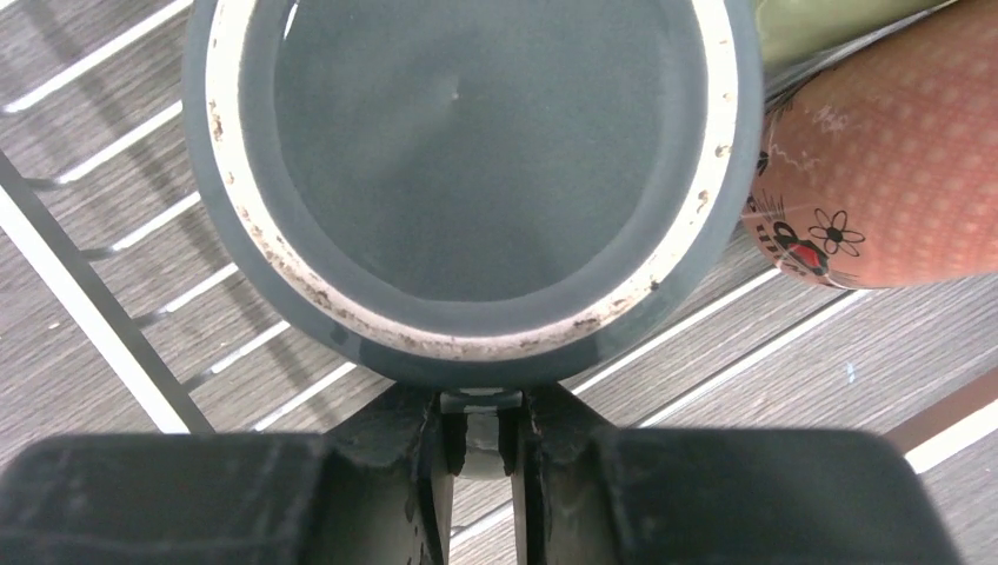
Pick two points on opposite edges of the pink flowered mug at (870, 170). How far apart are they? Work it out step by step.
Real span: about 6.0 cm
Edges: (870, 48), (870, 288)
Apparent span = 288 - 48 = 240 px
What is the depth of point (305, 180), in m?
0.094
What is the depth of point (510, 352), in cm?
9.1
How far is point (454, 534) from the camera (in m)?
0.220
